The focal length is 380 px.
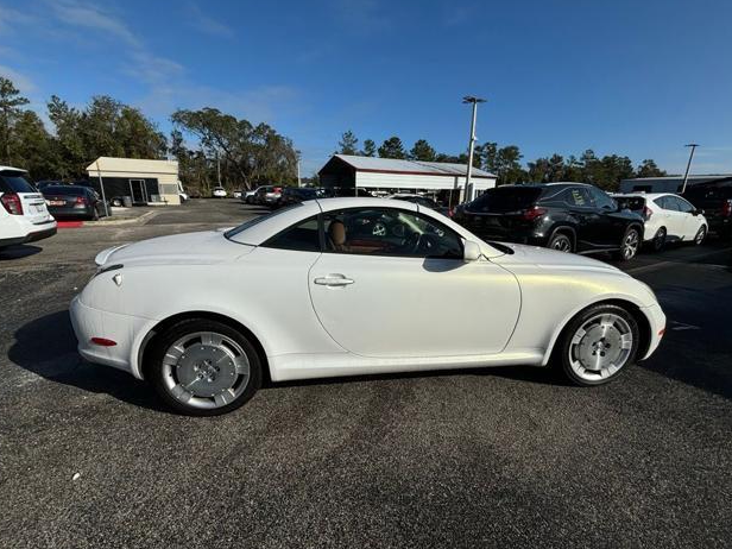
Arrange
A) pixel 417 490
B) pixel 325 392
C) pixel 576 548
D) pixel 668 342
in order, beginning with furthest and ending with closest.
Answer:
pixel 668 342 > pixel 325 392 > pixel 417 490 > pixel 576 548

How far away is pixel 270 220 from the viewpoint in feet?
9.05

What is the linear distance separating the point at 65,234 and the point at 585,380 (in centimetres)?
1348

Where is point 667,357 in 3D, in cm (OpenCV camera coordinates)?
(284, 78, 359)

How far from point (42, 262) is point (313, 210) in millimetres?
7227

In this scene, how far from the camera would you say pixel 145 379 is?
2511 millimetres

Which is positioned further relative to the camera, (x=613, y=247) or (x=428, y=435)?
(x=613, y=247)

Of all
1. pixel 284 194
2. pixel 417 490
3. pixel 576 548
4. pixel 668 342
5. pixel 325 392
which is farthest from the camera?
pixel 284 194

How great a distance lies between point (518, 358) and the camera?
2894 millimetres

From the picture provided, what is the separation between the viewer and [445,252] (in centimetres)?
280

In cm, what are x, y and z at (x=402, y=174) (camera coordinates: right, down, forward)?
(311, -862, 3231)

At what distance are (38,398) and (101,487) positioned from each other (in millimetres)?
1260

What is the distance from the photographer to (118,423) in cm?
247

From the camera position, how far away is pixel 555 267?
2.91 meters

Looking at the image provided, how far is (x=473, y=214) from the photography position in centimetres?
702

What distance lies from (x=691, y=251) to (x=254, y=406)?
464 inches

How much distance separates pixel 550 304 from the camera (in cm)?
283

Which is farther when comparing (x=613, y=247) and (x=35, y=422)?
(x=613, y=247)

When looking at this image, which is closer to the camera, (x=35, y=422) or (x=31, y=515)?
(x=31, y=515)

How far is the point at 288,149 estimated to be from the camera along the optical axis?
66981mm

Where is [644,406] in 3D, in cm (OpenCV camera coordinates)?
(205, 97, 280)

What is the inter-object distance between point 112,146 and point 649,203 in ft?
182

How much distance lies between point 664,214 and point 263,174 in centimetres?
6440
